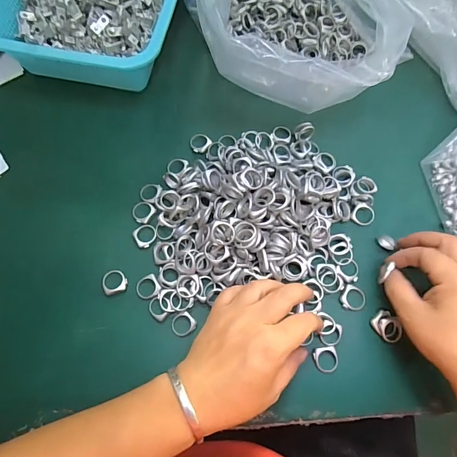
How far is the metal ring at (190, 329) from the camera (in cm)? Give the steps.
Opposite edges: (173, 332), (193, 318)
Physical size ≈ 2.3 cm
Size in pixels = √((193 - 173)² + (332 - 318)²) = 24 px
Focal length ≈ 350 px
Depth = focal length · physical size / size in pixels = 350 · 2.3 / 24 = 33.5 cm
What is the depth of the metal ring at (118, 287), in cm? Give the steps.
Opposite edges: (113, 270), (113, 295)
Physical size ≈ 2.4 cm
Size in pixels = 295 - 270 = 25 px
Depth = focal length · physical size / size in pixels = 350 · 2.4 / 25 = 33.6 cm
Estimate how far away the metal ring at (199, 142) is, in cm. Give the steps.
Opposite edges: (189, 143), (212, 143)
Physical size ≈ 2.5 cm
Size in pixels = 212 - 189 = 23 px
Depth = focal length · physical size / size in pixels = 350 · 2.5 / 23 = 38.0 cm
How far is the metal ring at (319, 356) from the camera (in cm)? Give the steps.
Opposite edges: (325, 346), (325, 373)
Physical size ≈ 2.4 cm
Size in pixels = 373 - 346 = 27 px
Depth = focal length · physical size / size in pixels = 350 · 2.4 / 27 = 31.1 cm
